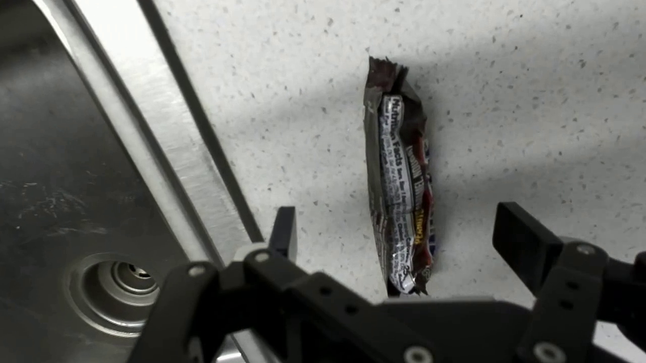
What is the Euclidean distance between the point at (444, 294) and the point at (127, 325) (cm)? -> Just about 38.0 centimeters.
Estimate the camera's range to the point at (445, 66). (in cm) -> Close to 18.0 centimeters.
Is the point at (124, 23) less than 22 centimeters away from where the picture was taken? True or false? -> True.
